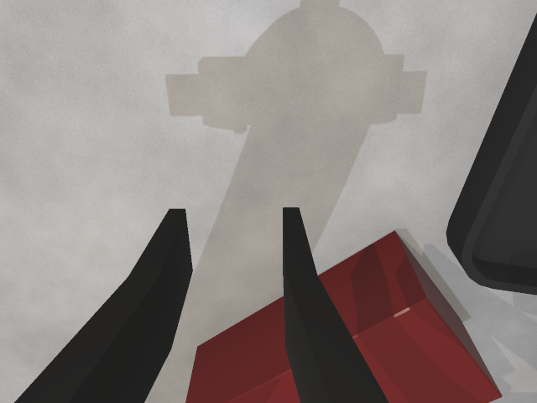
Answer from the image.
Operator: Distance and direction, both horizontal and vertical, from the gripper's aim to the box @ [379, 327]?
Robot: 2.2 inches to the right / 2.9 inches down
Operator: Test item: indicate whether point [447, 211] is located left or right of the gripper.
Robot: right
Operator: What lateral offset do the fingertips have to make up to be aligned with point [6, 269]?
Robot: 5.5 inches to the left
